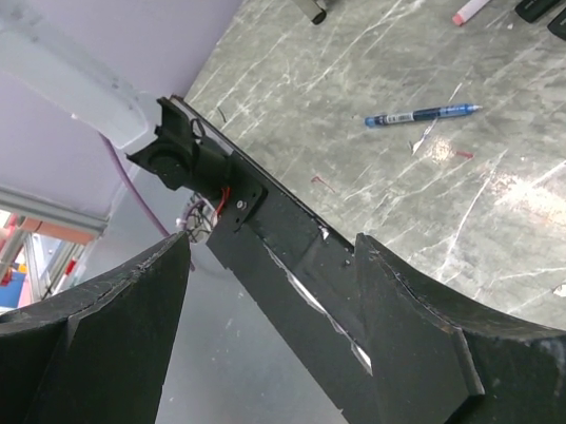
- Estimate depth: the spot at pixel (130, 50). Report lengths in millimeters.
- 716 mm.
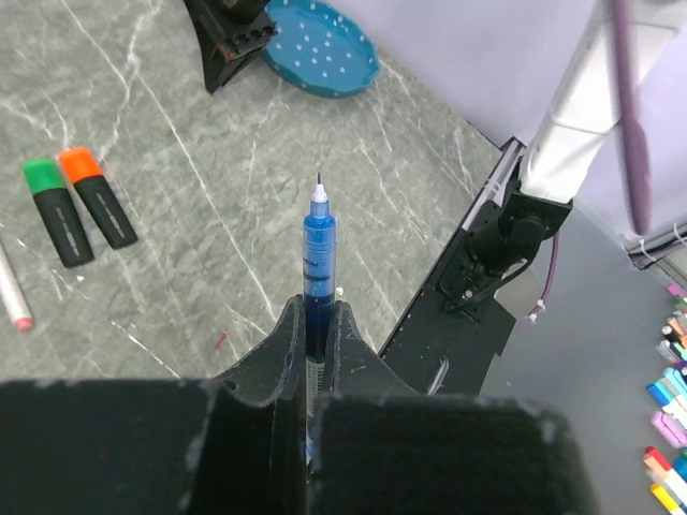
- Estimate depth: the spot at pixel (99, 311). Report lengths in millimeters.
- 352 mm.
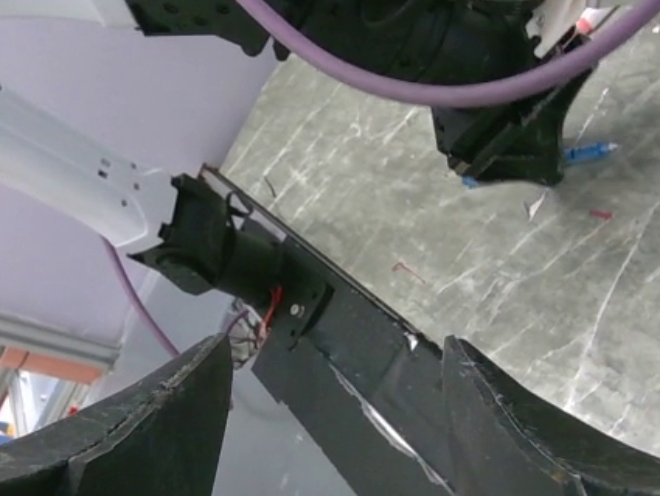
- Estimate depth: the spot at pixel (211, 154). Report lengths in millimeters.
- 856 mm.
